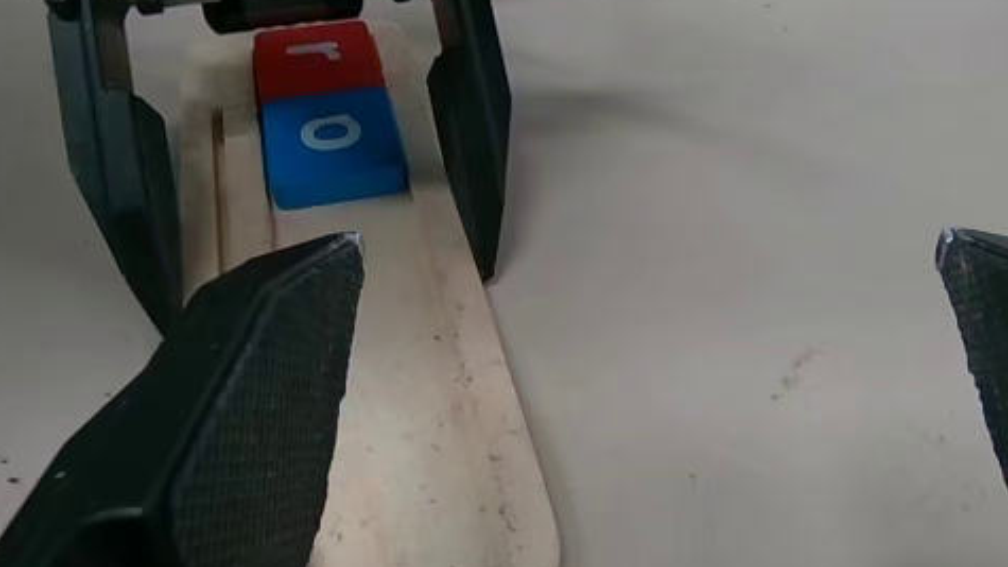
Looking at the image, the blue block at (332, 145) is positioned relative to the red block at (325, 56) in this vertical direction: down.
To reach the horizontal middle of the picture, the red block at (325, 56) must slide right.
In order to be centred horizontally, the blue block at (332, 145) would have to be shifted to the right.
